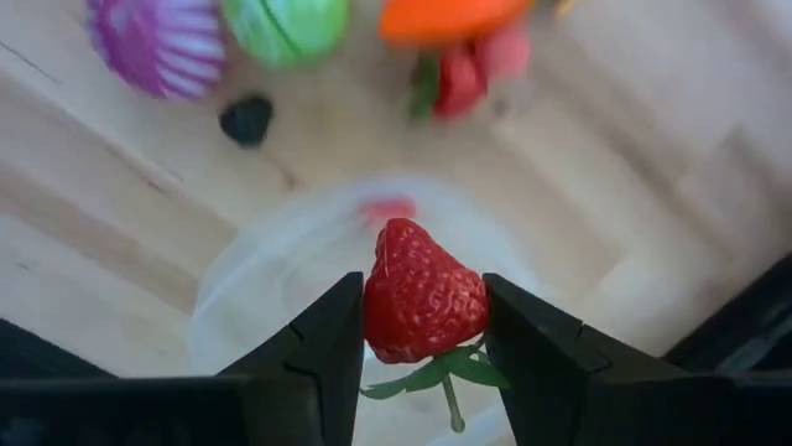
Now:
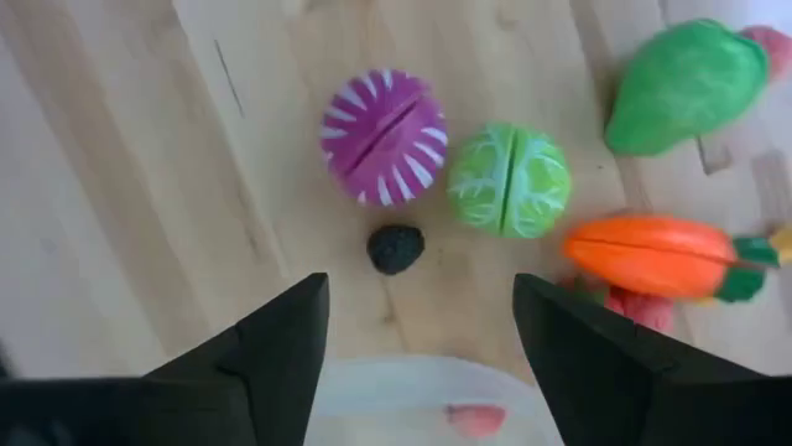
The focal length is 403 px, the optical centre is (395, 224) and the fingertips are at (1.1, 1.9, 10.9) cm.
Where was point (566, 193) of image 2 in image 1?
out of view
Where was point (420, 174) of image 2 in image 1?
[202, 45]
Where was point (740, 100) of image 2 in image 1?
out of view
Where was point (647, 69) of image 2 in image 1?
out of view
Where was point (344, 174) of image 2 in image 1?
[134, 79]
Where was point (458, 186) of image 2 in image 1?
[237, 36]
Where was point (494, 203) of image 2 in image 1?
[266, 30]
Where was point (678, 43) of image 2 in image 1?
out of view
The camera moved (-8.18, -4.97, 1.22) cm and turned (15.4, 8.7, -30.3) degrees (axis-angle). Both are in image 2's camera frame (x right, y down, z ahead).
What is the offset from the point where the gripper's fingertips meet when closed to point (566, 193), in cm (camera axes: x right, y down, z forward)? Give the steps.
Same point in image 1: out of view, so can't triangulate
Depth ≈ 16.4 cm
Right of the camera = (x − centre x) × depth / focal length = (566 − 395) × 16.4 / 403 = 7.0 cm
Down from the camera = (y − centre y) × depth / focal length = (193 − 224) × 16.4 / 403 = -1.3 cm
From the fingertips = (right, down, depth) − fingertips = (7.0, -1.3, 16.4) − (1.1, 1.9, 10.9) = (5.9, -3.2, 5.5) cm
If I closed now, would that point be between the fingertips? no
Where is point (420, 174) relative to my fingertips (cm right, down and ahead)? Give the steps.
Same point in image 1: (202, 45)
Lens distortion: small
Without the rotation = (202, 45) rotated by (-15.4, -8.7, 30.3) degrees = (238, 69)
Disparity in x = 238 − 420 = -182 px
Pixels from centre = 238 − 395 = -157 px
Depth = (focal length × move right − pixels from centre × move ahead) / disparity = (403 × (-8.18) − (-157) × 1.22) / (-182) = (-3296.54 − (-191.54)) / (-182) = -3105 / (-182) = 17.1 cm
Right of the camera = (x − centre x) × depth / focal length = (420 − 395) × 17.1 / 403 = 1.1 cm
Down from the camera = (y − centre y) × depth / focal length = (174 − 224) × 17.1 / 403 = -2.1 cm
From the fingertips = (right, down, depth) − fingertips = (1.1, -2.1, 17.1) − (1.1, 1.9, 10.9) = (0.0, -4.0, 6.2) cm
If I closed now, would that point be between the fingertips? no
